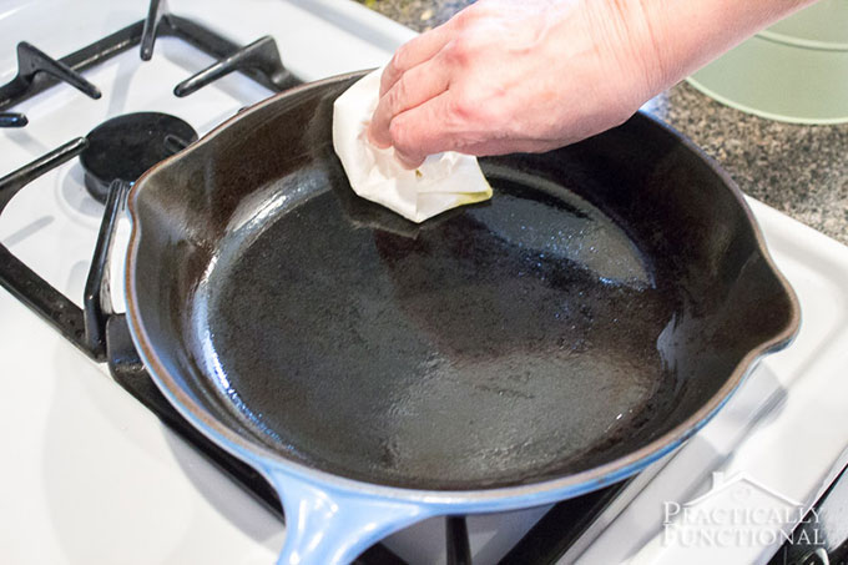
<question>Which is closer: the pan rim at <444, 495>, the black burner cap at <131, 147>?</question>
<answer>The pan rim</answer>
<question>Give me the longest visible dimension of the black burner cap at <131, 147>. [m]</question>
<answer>0.06 m</answer>
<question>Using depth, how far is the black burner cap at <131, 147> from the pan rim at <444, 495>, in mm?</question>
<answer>305 mm</answer>
